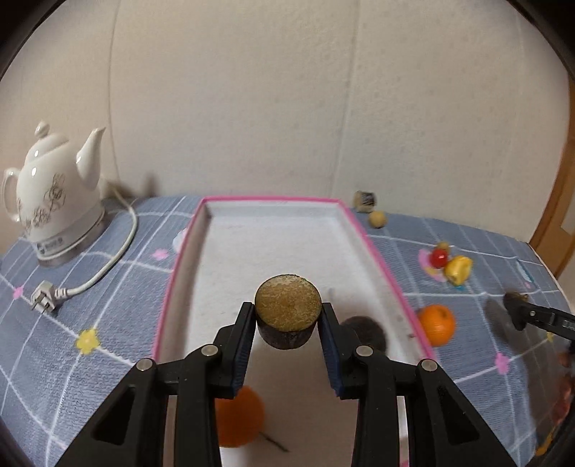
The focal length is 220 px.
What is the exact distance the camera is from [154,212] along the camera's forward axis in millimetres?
292

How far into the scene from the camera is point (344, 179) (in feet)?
1.089

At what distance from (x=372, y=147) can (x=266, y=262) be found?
239 millimetres

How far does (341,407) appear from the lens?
0.396 feet

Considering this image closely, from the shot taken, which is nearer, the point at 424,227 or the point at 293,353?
the point at 293,353

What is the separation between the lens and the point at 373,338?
0.141 metres

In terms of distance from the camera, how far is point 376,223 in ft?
0.984

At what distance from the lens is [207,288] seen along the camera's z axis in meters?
0.195

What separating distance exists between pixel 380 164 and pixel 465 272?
209mm

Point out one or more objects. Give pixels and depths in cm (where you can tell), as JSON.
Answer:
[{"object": "dark round fruit", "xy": [365, 329], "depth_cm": 14.6}, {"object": "white ceramic kettle", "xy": [54, 194]}]

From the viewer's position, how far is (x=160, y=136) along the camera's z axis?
27.8 cm

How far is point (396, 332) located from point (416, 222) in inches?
9.96

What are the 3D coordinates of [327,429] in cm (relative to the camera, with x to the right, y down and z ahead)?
(2.7, 11.8, 10.8)

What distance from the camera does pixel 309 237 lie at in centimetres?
27.0

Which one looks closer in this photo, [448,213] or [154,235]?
[154,235]

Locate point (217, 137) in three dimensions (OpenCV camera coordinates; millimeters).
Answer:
(-101, -169, 289)

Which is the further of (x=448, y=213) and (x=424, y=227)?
(x=448, y=213)

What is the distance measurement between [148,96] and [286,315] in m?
0.369
